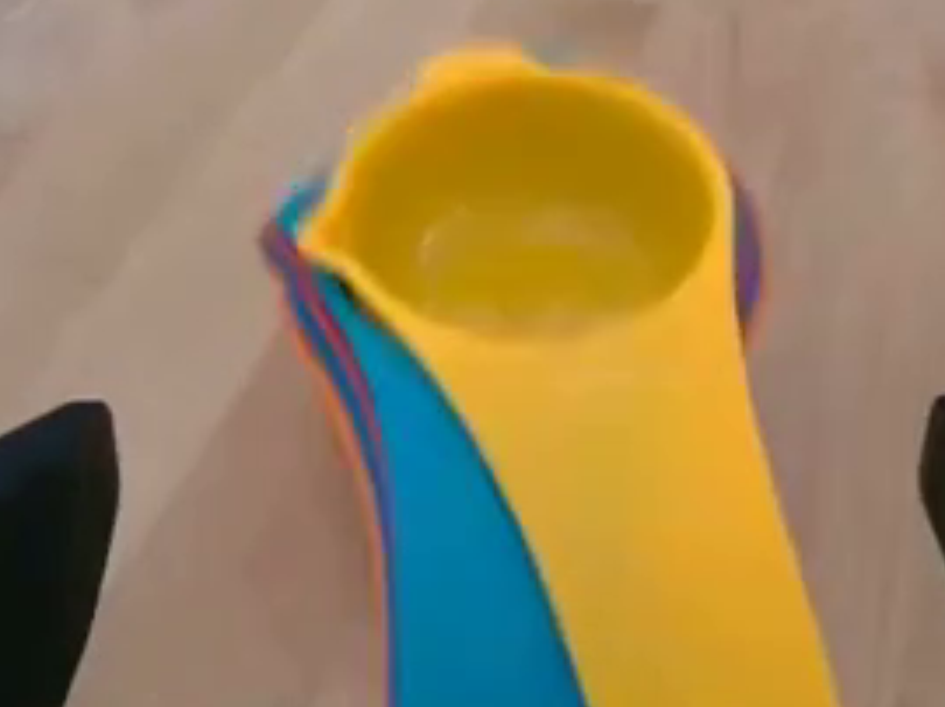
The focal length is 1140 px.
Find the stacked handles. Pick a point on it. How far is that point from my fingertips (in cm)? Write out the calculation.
Where the fingertips would meet: at (523, 467), depth ~ 11.0 cm
Stacked handles: at (603, 677), depth ~ 14.5 cm
Ahead = object depth - fingertip depth = 14.5 - 11.0 = 3.5 cm
Right of the fingertips ~ 1.4 cm
Down from the fingertips ~ 3.3 cm
Distance = sqrt(ahead**2 + right**2 + down**2) = sqrt(3.5**2 + 1.4**2 + 3.3**2) = 5.0 cm
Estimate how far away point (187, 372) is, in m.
0.251
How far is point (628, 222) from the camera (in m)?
0.208
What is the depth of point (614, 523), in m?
0.155
